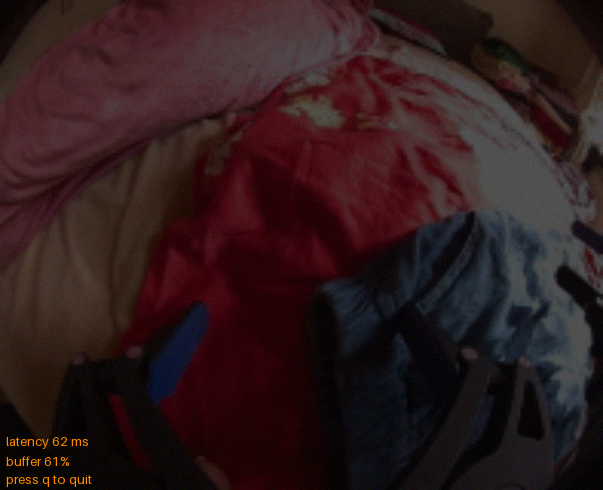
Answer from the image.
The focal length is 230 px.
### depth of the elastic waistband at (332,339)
~0.101 m

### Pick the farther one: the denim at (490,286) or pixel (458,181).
pixel (458,181)

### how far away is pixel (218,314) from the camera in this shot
~0.114 m

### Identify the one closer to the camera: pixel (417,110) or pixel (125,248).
pixel (125,248)

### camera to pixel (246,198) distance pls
~0.127 m

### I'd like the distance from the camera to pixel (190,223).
~0.125 m

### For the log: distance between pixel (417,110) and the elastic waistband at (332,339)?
~0.297 m

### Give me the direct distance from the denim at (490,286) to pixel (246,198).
~0.161 m

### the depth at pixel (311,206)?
~0.127 m

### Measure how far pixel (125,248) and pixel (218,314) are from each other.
~0.092 m

